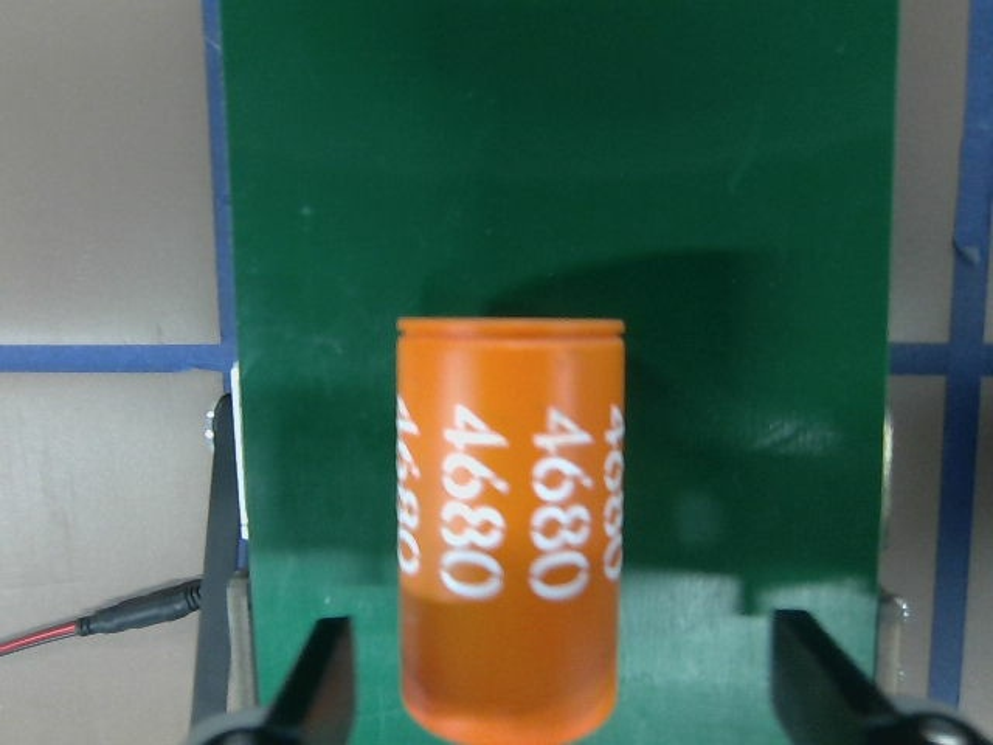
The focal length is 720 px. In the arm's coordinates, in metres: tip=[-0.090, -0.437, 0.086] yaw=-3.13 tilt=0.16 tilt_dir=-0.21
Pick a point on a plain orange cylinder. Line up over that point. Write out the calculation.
Plain orange cylinder: pixel (508, 402)
Where the gripper would land: (556, 633)
Gap right in the picture ~ -0.004 m
Gap up in the picture ~ 0.056 m
Picture right, in the arm's axes = (cos(yaw), sin(yaw)) = (cos(-3.13), sin(-3.13)) = (-1.000, -0.012)
Picture up, in the arm's axes = (-sin(yaw), cos(yaw)) = (0.012, -1.000)
Move = gap right * picture right + gap up * picture up = -0.004 * (-1.000, -0.012) + 0.056 * (0.012, -1.000) = (0.005, -0.056) m
Target = tip + move = (-0.090, -0.437) + (0.005, -0.056) = (-0.085, -0.493) m
Length of the move = sqrt(0.005**2 + (-0.056)**2) = 0.056 m
Lined up before moving (within 0.02 m)? 0.056 >= 0.02, so no
